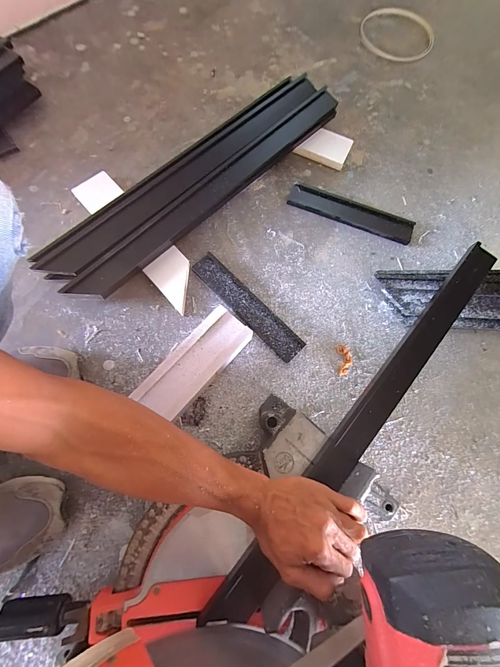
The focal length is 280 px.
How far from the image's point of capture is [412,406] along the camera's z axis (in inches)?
19.31

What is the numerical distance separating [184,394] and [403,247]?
1.648 ft

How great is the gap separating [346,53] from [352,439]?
2.850ft

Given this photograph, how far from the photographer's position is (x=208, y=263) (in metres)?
0.524

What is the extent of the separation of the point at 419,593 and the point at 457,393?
1.324 ft

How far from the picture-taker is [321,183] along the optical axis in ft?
1.959

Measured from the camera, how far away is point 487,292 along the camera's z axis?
1.594ft

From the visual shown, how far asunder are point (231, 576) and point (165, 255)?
49.1 centimetres

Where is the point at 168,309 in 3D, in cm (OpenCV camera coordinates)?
(-14.7, -4.4, 51.5)

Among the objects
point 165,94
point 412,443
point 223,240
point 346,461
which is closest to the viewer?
point 346,461

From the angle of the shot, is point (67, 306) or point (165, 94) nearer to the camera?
point (67, 306)

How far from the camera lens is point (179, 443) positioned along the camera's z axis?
29.4cm

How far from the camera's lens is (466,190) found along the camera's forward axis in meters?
0.608

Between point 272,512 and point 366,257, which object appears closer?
point 272,512

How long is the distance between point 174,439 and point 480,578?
0.260 meters

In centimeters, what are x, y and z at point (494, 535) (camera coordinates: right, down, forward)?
(37.9, 31.4, 44.1)

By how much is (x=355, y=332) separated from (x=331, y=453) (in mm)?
228

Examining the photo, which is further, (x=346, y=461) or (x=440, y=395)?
(x=440, y=395)

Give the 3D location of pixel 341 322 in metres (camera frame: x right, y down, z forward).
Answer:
(0.168, -0.020, 0.525)

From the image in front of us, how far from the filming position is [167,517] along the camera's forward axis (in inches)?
15.06

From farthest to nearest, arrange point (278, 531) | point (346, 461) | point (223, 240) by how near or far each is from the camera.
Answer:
point (223, 240) > point (346, 461) > point (278, 531)

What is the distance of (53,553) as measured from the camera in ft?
1.339

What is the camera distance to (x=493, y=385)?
50.4 centimetres
